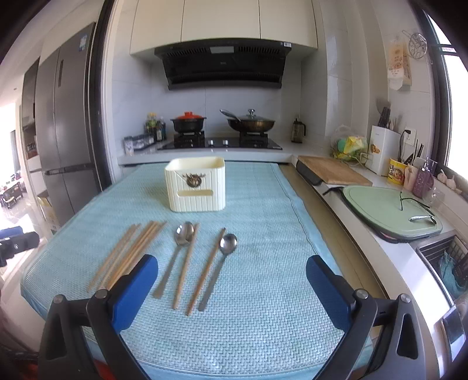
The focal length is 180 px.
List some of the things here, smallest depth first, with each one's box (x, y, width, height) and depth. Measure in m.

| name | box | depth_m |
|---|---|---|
| wooden chopstick | [98, 224, 43, 66] | 0.280 |
| wooden chopstick | [186, 228, 40, 88] | 0.299 |
| wooden chopstick | [108, 221, 46, 67] | 0.324 |
| wooden chopstick | [87, 224, 49, 67] | 0.347 |
| metal spoon | [198, 234, 40, 77] | 0.355 |
| metal spoon | [153, 222, 41, 77] | 0.382 |
| wooden chopstick | [126, 222, 40, 51] | 0.419 |
| white plastic basket | [165, 156, 61, 56] | 0.453 |
| wooden cutting board | [298, 156, 74, 30] | 0.590 |
| black range hood | [154, 38, 137, 52] | 0.971 |
| frying pan | [220, 109, 55, 24] | 0.988 |
| glass kettle | [291, 118, 15, 25] | 1.224 |

